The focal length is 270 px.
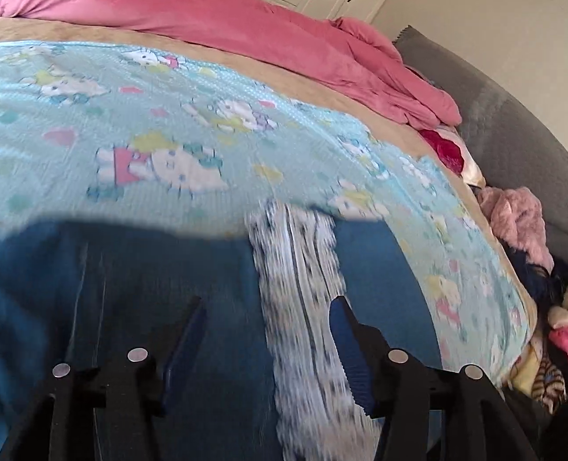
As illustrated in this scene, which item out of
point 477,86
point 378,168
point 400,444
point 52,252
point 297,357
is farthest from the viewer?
point 477,86

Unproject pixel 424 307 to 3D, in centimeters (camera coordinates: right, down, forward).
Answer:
(14.3, 7.6, 24.3)

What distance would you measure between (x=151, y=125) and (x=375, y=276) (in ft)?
0.869

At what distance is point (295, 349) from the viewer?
150 mm

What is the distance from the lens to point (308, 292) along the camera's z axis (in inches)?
6.84

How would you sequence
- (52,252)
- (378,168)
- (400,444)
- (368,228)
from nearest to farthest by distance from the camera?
(400,444)
(52,252)
(368,228)
(378,168)

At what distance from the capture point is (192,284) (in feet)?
0.498

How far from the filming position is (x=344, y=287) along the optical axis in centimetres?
19.9

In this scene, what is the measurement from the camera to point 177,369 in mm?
70

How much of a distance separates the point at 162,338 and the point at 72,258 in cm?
5.9

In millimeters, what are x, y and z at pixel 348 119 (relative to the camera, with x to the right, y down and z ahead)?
(129, -219, 495)

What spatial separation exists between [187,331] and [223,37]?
0.672 metres

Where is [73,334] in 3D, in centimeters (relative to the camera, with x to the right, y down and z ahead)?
(-8.5, 4.2, 8.0)

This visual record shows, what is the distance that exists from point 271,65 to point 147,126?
0.517m

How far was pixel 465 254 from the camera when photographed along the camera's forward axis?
0.450 meters

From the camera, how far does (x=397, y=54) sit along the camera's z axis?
3.218ft

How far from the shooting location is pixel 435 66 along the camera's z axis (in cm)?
141.8

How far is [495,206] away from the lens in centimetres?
84.8

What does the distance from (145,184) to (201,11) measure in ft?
1.861

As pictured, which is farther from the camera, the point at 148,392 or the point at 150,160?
the point at 150,160

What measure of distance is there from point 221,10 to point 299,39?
240 mm

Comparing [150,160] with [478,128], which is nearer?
[150,160]

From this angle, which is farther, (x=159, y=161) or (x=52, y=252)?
(x=159, y=161)
